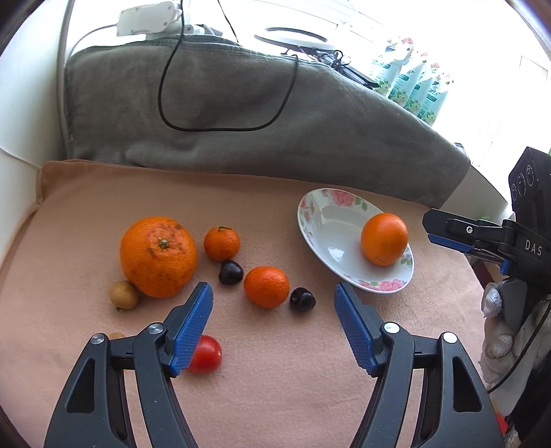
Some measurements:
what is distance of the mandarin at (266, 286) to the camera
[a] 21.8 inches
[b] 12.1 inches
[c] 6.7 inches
c
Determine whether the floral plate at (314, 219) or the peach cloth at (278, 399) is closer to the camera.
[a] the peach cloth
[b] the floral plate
a
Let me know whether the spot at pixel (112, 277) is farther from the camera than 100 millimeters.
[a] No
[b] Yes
b
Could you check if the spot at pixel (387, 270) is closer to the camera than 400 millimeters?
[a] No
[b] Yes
b
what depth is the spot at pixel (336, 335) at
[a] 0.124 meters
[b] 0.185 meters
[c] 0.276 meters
b
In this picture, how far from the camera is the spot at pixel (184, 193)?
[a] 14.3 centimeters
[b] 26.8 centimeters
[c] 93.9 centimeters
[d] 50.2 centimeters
b
